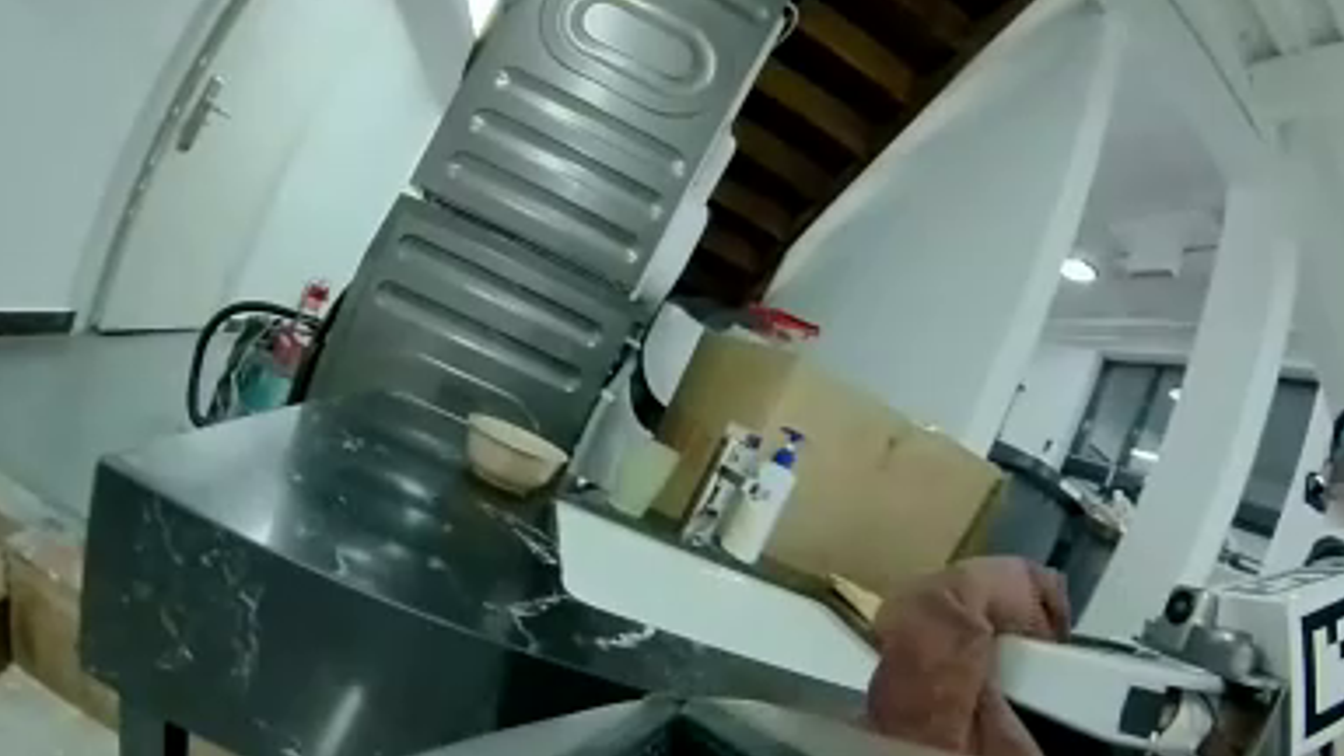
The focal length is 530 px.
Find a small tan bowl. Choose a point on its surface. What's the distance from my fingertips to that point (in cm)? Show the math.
Where the fingertips would meet: pixel (703, 693), depth ≈ 11.0 cm
Small tan bowl: pixel (516, 453), depth ≈ 53.3 cm
Forward = object depth - fingertip depth = 53.3 - 11.0 = 42.3 cm
Right of the fingertips ≈ -16.4 cm
Down from the fingertips ≈ -5.1 cm
Distance = √(forward² + right² + down²) = √(42.3² + (-16.4)² + (-5.1)²) = 45.7 cm
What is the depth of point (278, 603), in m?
0.239
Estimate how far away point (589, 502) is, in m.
0.686
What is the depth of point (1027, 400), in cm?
570.4
